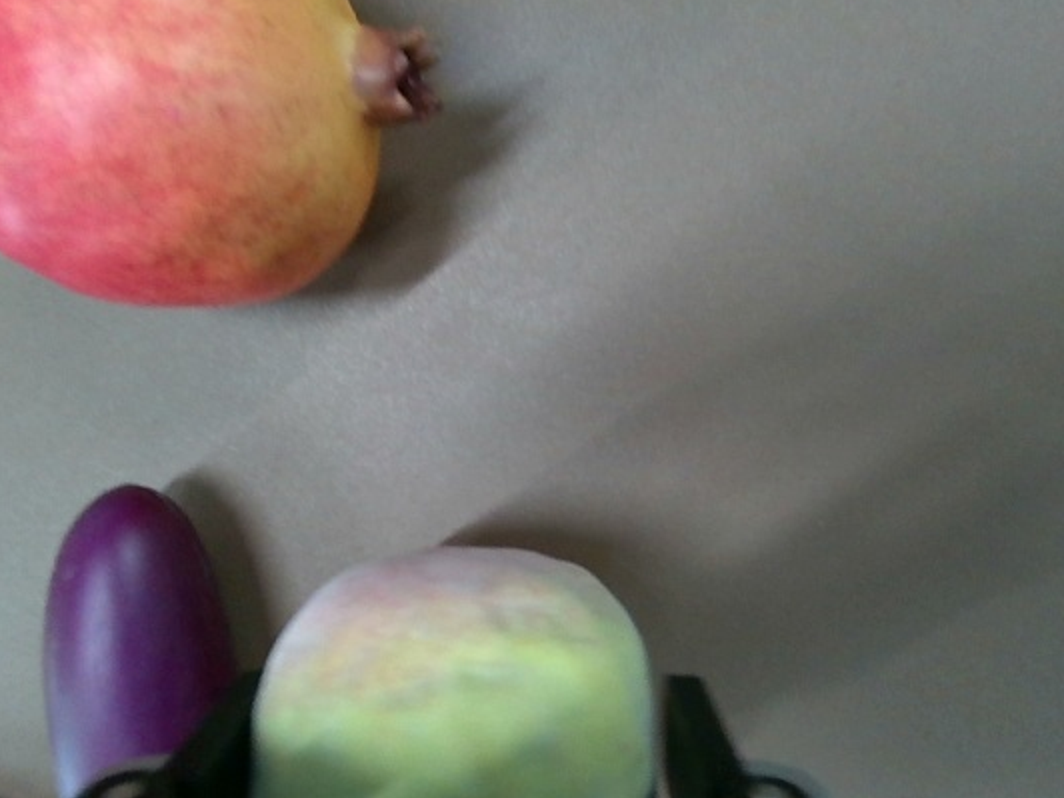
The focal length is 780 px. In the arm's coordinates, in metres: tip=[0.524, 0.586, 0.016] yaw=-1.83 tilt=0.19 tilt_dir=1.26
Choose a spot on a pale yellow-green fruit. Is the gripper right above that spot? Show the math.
Pale yellow-green fruit: pixel (455, 707)
Spot straight below the gripper: (478, 700)
Gap right in the image ≈ 0.008 m, after correcting for the viewing angle (in raw pixels, the point is left of the landing spot)
Gap up in the image ≈ 0.021 m
Image right, in the arm's axes = (cos(yaw), sin(yaw)) = (cos(-1.83), sin(-1.83)) = (-0.256, -0.967)
Image up, in the arm's axes = (-sin(yaw), cos(yaw)) = (0.967, -0.256)
Move = gap right * image right + gap up * image up = 0.008 * (-0.256, -0.967) + 0.021 * (0.967, -0.256) = (0.018, -0.013) m
New position = tip + move = (0.524, 0.586) + (0.018, -0.013) = (0.542, 0.573) m
Length of the move = sqrt(0.018^2 + (-0.013)^2) = 0.022 m
Lined up (within 0.02 m)? 0.022 >= 0.02, so no
